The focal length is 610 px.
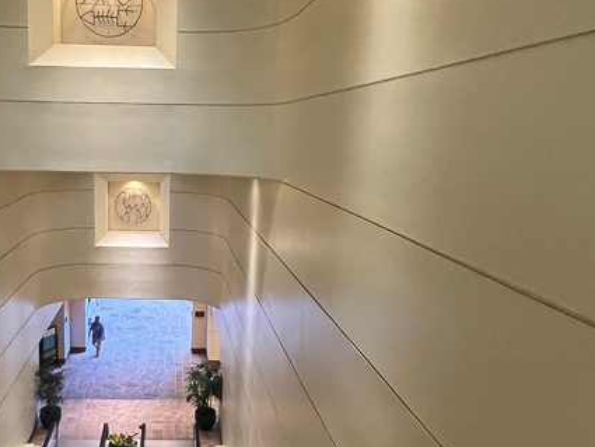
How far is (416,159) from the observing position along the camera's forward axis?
7.82 ft

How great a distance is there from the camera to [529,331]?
1.65 m

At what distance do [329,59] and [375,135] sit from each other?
1.08 metres

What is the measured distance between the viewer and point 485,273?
1.87 meters

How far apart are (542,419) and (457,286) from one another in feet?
1.75

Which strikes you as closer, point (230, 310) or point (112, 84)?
point (112, 84)

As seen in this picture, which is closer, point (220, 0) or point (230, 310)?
point (220, 0)

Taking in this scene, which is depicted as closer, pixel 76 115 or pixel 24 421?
pixel 76 115

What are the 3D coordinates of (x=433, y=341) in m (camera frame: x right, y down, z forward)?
(0.43, 0.40, 2.15)

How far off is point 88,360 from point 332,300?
502 inches

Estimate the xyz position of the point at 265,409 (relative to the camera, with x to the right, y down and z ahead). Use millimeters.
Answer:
(-374, 1940, 6249)

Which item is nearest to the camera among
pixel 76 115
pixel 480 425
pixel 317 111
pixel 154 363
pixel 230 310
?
pixel 480 425

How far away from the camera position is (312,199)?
4021 mm

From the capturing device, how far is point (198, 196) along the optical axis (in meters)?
8.75

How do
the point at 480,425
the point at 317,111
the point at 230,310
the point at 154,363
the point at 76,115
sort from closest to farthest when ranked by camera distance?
the point at 480,425, the point at 317,111, the point at 76,115, the point at 230,310, the point at 154,363

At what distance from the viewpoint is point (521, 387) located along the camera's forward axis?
166cm

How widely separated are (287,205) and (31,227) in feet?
16.3

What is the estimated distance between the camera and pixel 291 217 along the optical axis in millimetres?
4738

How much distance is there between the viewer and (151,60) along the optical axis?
5.93 m

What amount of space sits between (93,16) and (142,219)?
3.48 m

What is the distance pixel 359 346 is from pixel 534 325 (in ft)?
4.59

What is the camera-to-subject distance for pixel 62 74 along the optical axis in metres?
5.63

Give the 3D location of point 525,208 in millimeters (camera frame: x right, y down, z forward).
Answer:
(559, -34, 1693)
